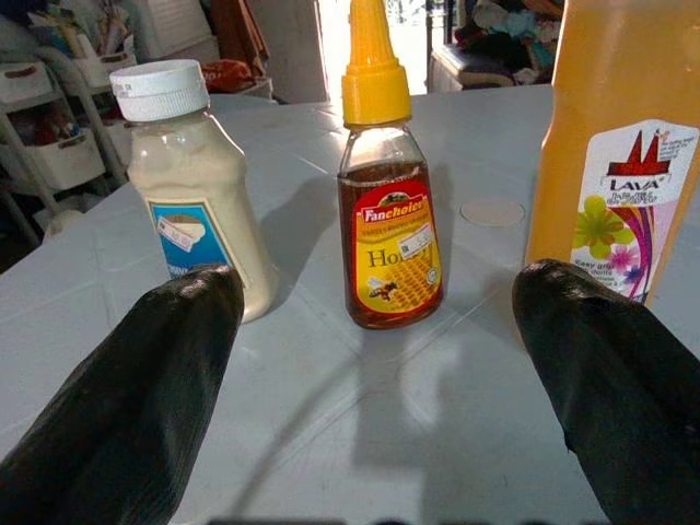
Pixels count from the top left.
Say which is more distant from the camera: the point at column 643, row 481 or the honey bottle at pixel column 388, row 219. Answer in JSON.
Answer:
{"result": "honey bottle at pixel column 388, row 219"}
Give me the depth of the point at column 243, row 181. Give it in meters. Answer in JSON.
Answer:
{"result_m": 0.235}
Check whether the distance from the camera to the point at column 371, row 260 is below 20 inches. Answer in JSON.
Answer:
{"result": true}
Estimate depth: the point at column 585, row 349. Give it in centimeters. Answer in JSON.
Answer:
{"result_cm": 7.4}
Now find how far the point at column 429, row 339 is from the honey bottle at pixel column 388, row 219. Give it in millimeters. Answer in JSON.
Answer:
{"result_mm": 72}
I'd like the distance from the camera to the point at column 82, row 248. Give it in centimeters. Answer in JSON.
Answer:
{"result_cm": 38.7}
